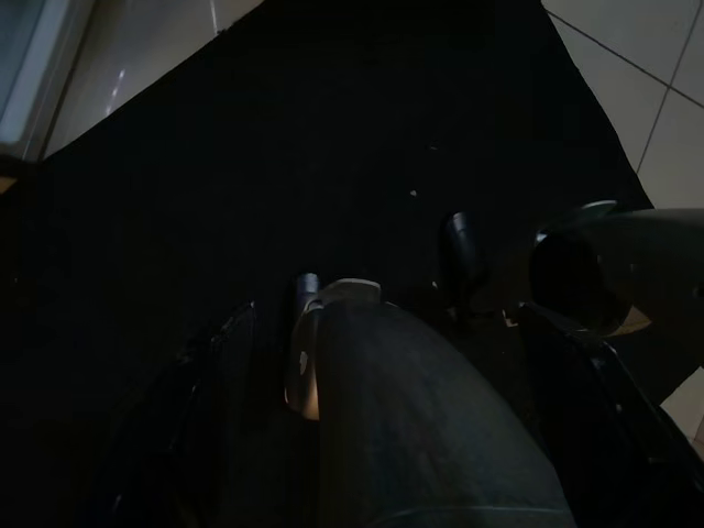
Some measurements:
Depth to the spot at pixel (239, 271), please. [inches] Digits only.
24.5
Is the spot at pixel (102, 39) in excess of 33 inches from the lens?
No.
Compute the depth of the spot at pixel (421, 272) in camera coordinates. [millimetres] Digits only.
679
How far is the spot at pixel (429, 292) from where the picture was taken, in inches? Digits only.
26.9
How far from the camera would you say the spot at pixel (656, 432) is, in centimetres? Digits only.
6.6
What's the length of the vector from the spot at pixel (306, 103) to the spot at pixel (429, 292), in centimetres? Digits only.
33.5
